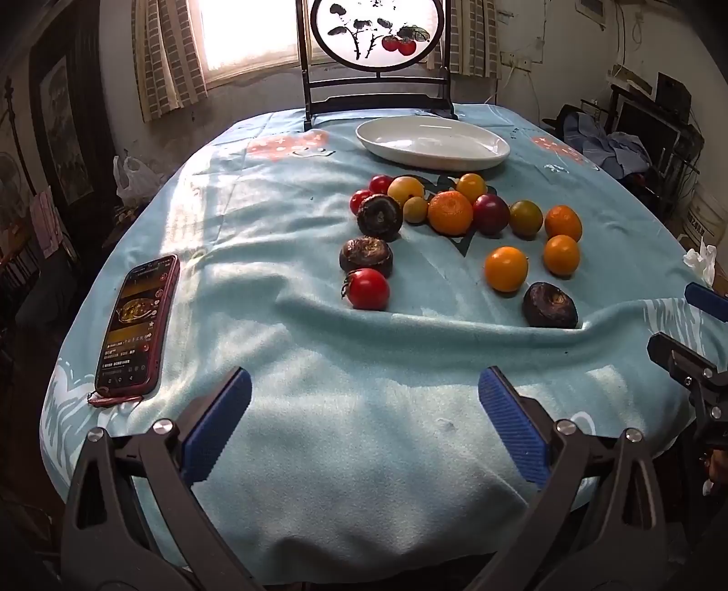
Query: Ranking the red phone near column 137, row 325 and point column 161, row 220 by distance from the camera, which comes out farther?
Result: Point column 161, row 220
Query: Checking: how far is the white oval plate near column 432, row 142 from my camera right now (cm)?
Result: Around 44.0cm
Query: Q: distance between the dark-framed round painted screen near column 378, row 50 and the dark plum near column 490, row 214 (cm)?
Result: Around 54.3cm
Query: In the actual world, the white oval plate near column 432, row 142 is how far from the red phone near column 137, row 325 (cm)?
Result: Around 50.7cm
